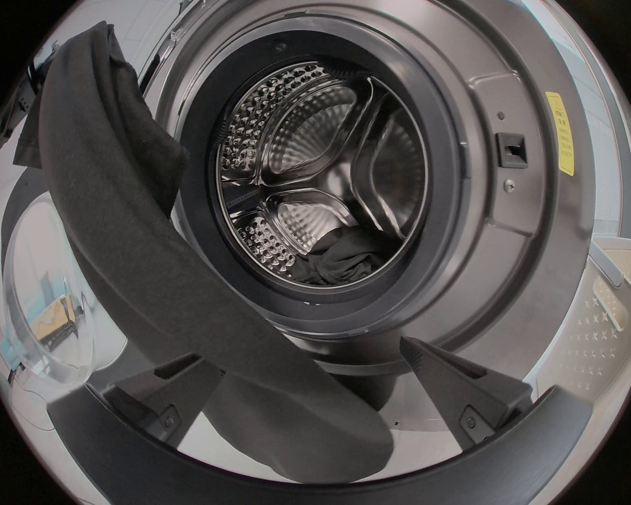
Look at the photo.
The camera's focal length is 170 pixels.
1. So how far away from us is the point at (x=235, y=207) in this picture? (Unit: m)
about 0.393m
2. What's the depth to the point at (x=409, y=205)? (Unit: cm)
about 33.6cm
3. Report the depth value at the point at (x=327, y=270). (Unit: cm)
about 27.6cm
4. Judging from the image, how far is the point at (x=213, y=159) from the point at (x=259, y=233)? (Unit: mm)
about 265mm
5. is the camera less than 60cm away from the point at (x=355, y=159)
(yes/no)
yes
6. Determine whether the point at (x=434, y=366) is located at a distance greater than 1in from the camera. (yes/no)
yes
